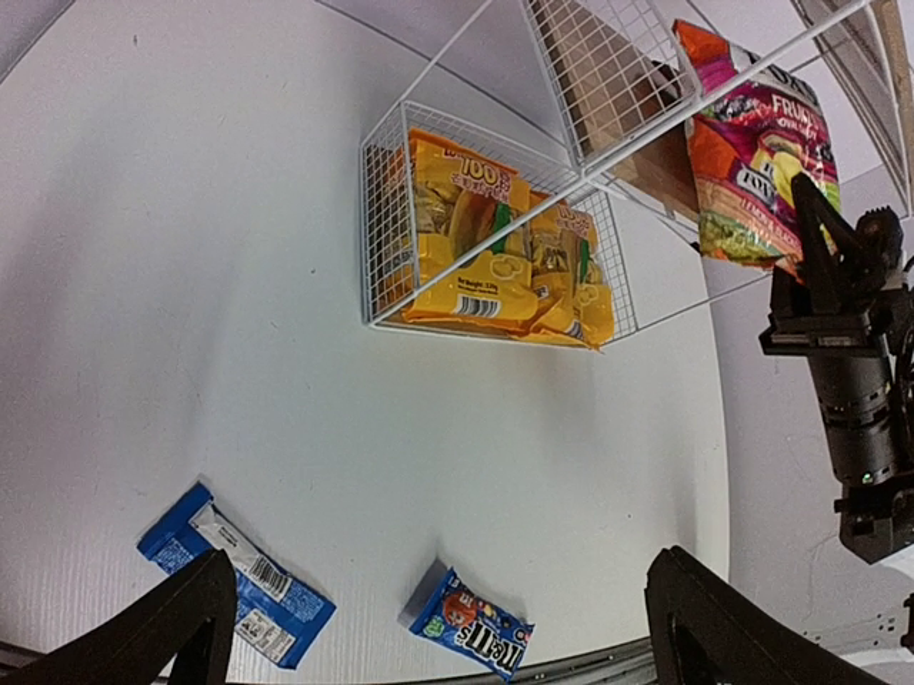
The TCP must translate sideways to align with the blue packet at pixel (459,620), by 13 millimeters to the right.
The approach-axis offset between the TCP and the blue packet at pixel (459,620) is 158 millimeters.
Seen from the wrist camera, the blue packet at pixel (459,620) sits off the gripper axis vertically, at 276 millimeters down.
